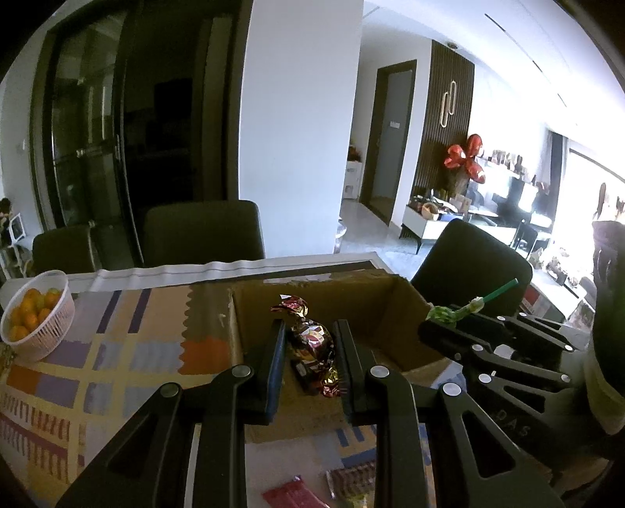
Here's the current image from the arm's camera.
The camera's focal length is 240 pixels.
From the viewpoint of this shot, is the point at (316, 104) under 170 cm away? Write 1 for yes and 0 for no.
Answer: 1
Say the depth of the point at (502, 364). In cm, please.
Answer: 8.6
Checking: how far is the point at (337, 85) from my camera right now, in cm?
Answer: 101.6
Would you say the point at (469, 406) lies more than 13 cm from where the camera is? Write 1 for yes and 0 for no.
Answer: 0
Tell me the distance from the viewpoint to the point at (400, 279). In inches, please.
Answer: 12.7
